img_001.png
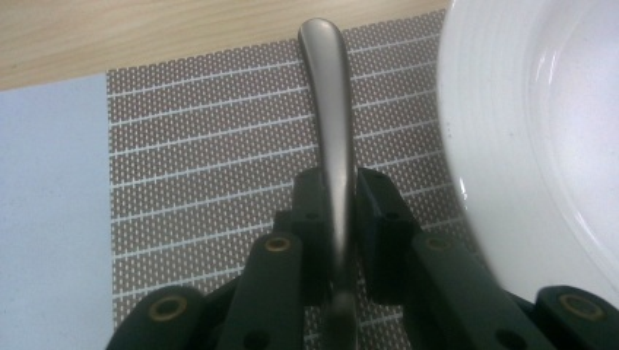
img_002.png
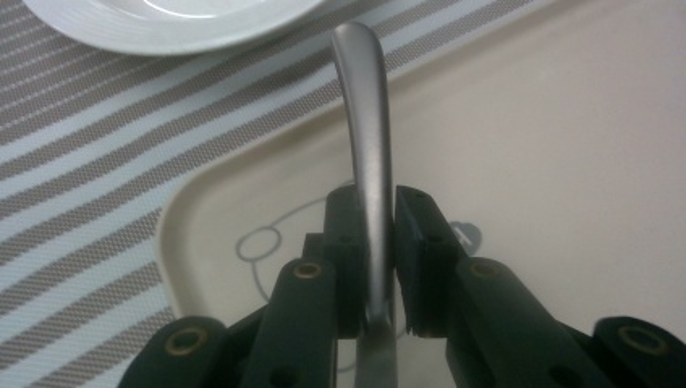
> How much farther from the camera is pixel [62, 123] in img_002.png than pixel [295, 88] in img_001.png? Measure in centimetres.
6.4 centimeters.
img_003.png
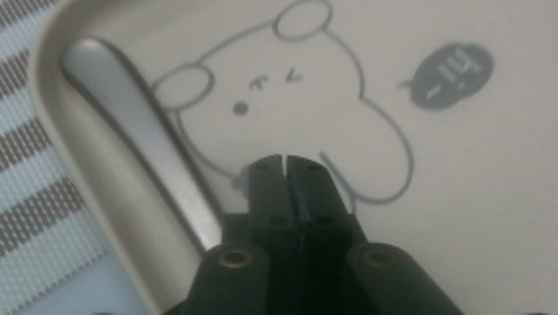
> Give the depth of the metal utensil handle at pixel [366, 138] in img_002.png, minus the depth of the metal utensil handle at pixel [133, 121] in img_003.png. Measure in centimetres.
-2.5 centimeters.
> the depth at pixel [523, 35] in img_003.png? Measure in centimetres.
About 14.7 centimeters.
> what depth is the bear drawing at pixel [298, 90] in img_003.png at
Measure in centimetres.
About 13.2 centimeters.
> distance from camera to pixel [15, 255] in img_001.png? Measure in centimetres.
About 10.6 centimeters.
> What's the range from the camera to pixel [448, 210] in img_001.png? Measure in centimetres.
About 10.9 centimeters.
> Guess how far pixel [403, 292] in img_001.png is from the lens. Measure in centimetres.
About 7.5 centimeters.
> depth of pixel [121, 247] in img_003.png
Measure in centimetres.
About 10.0 centimeters.
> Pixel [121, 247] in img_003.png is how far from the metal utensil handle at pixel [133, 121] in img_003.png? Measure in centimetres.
About 4.0 centimeters.
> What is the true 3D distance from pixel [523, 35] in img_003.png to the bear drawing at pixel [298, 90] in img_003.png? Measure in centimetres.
About 7.9 centimeters.
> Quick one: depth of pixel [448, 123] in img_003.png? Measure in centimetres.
About 13.4 centimeters.
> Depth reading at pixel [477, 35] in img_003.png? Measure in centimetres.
About 14.5 centimeters.
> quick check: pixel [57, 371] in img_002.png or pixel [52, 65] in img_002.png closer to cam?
Pixel [57, 371] in img_002.png.
